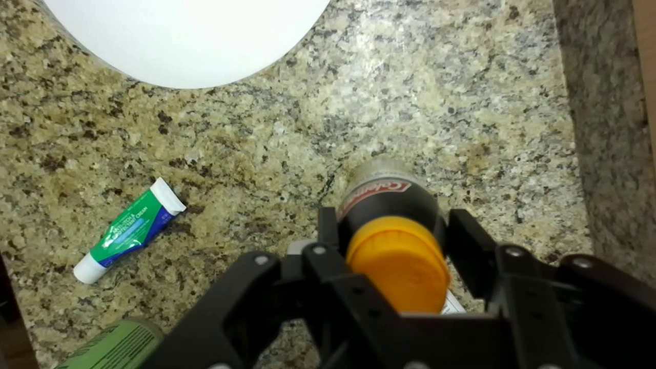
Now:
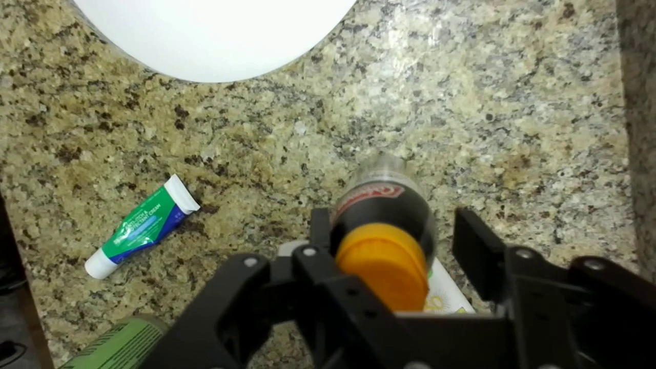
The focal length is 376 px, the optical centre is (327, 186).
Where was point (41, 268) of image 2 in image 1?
[27, 278]
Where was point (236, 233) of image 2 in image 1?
[222, 232]
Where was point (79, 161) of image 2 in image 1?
[65, 169]
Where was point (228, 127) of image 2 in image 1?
[210, 130]
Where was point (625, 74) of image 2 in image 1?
[566, 67]
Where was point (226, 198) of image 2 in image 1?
[211, 198]
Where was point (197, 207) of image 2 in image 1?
[183, 208]
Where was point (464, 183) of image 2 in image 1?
[432, 172]
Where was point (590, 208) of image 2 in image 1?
[545, 189]
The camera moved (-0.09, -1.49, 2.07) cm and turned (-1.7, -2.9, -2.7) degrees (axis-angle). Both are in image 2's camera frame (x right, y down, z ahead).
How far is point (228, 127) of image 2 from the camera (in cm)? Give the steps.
Same point in image 1: (210, 130)
Lens distortion: small
Corrected for the turn = (210, 130) rotated by (1.7, 2.9, 2.7) degrees = (233, 114)
Shift in y = 114 - 127 = -13 px
Pixels from centre = 114 - 186 = -72 px
Depth = (focal length × move down - pixels from centre × move ahead) / shift = (376 × (-1.49) - (-72) × 2.07) / (-13) = (-560.24 - (-149.04)) / (-13) = -411.2 / (-13) = 31.6 cm
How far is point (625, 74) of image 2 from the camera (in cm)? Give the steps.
Same point in image 1: (566, 67)
Lens distortion: small
Corrected for the turn = (566, 67) rotated by (1.7, 2.9, 2.7) degrees = (602, 63)
Shift in x = 602 - 625 = -23 px
Pixels from centre = 602 - 327 = 275 px
Depth = (focal length × move right - pixels from centre × move ahead) / shift = (376 × (-0.09) - 275 × 2.07) / (-23) = (-33.84 - 569.25) / (-23) = -603.09 / (-23) = 26.2 cm
